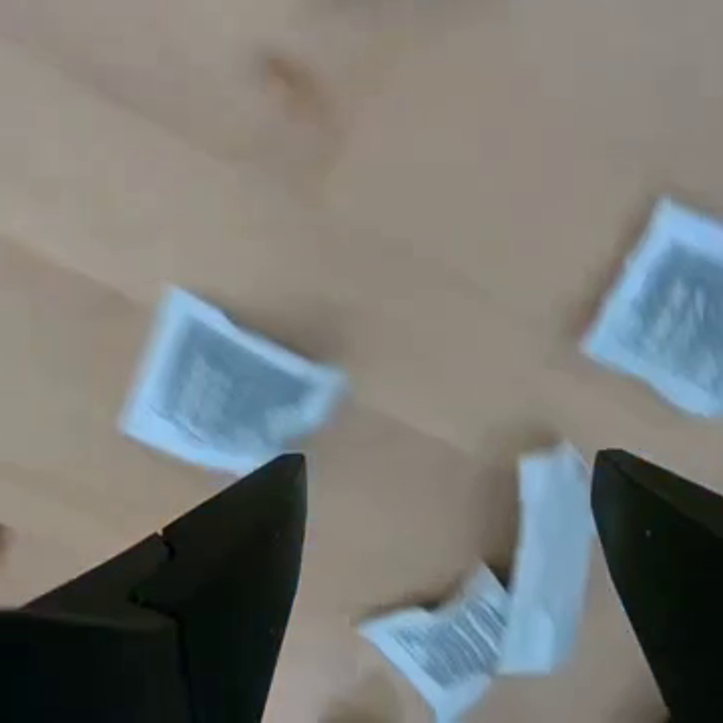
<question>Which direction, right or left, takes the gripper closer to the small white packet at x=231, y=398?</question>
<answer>left</answer>
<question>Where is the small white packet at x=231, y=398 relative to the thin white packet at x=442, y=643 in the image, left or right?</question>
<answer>left</answer>
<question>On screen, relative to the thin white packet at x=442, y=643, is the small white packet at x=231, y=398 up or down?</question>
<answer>up</answer>
